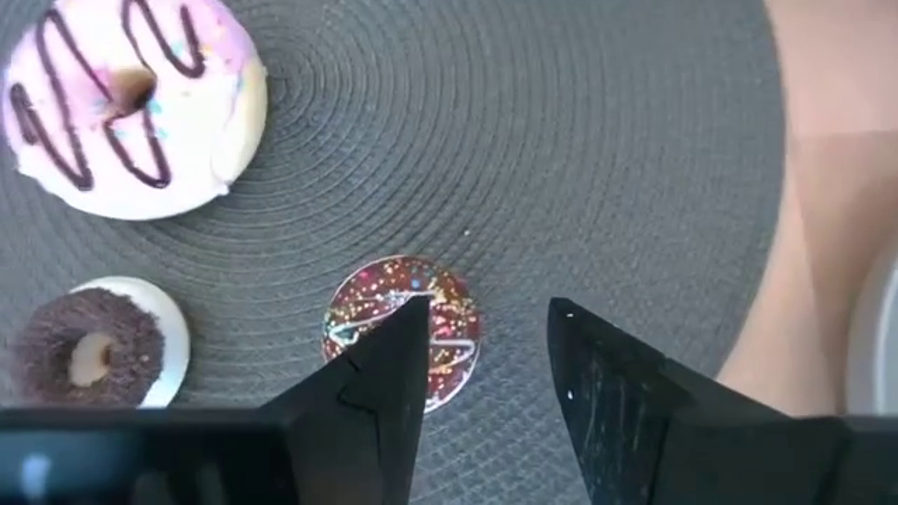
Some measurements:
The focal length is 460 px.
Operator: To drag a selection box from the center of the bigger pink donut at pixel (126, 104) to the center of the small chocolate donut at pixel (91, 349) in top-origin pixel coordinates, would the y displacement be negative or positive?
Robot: positive
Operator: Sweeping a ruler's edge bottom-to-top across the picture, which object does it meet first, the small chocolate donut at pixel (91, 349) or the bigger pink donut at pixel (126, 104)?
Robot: the small chocolate donut
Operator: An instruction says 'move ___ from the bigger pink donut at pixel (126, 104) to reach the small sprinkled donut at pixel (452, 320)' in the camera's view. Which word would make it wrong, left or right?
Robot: left
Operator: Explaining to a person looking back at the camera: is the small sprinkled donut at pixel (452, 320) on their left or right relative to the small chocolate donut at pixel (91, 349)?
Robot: left
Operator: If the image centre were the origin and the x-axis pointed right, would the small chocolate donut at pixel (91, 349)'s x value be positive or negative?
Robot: negative
